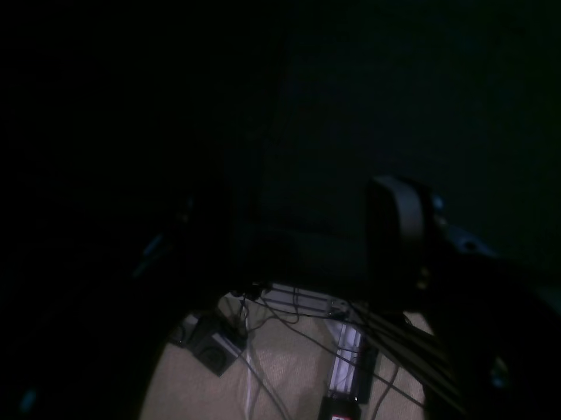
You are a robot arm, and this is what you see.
(1) Is the point at (331, 223) out past 70 mm from the camera?
Solution: Yes
(2) Let me check the distance from the point at (353, 343) to the point at (364, 87). Use a full sentence.
Solution: A straight line from the point at (353, 343) to the point at (364, 87) would be 779 mm long.
(3) how far between the point at (511, 100) and the point at (437, 166)
Use a full sentence.
Solution: A string stretched from the point at (511, 100) to the point at (437, 166) would measure 66 mm.
(4) From this vantage point, how far off is the point at (391, 101)? Use a full sentence.
Solution: In camera coordinates, the point at (391, 101) has a depth of 177 mm.
